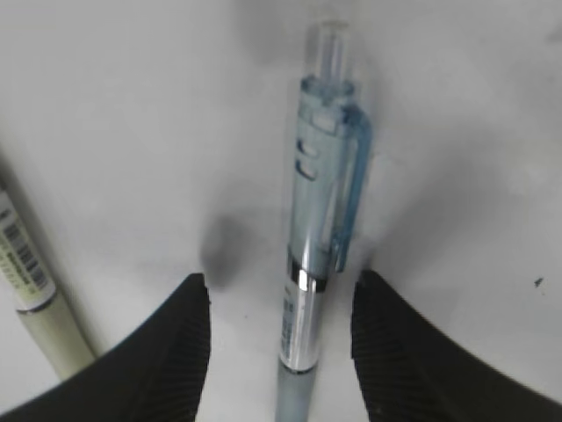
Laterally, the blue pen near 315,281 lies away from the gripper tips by 0.9 centimeters to the right.
